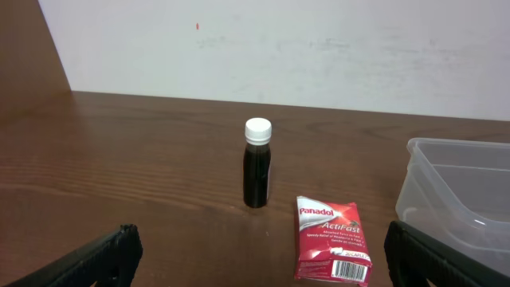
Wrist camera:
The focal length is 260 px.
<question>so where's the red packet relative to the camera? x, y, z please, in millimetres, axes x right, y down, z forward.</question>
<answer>(72, 108, 241)</answer>
